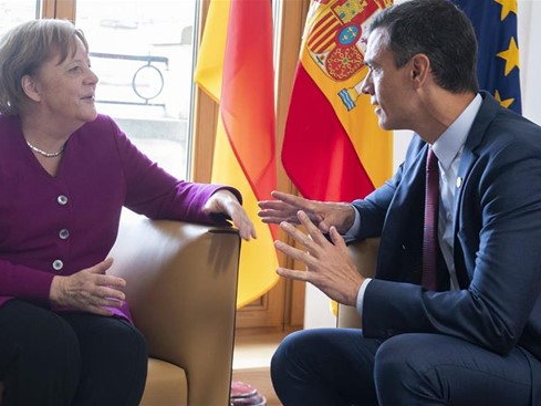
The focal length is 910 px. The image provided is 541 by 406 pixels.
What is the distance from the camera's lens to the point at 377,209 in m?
2.28

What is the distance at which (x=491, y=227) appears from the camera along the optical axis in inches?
68.8

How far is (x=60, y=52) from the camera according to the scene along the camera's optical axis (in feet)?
7.09

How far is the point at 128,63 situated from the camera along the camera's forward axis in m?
3.51

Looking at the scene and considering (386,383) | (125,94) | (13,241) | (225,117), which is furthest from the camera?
(125,94)

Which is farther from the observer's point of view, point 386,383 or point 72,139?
point 72,139

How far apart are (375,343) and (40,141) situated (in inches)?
36.4

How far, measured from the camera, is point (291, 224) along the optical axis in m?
2.19

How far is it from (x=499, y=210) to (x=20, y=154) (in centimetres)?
108

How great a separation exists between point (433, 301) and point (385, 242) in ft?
1.16

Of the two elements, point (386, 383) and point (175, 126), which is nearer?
point (386, 383)

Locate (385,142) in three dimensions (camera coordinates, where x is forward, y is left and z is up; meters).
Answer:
(3.05, -0.38, 0.20)

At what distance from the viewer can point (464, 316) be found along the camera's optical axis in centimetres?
175

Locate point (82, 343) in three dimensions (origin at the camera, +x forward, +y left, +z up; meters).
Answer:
(1.99, 0.41, -0.31)

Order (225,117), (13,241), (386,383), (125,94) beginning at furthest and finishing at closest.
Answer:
1. (125,94)
2. (225,117)
3. (13,241)
4. (386,383)

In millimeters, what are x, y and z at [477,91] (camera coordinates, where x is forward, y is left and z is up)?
(1975, -445, 241)

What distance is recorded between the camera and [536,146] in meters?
1.77

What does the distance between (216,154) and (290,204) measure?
0.81 metres

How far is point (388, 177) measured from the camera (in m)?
3.07

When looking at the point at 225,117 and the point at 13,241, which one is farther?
the point at 225,117

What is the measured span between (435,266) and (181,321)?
23.8 inches

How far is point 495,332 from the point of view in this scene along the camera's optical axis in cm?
172

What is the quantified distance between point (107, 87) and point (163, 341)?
61.5 inches
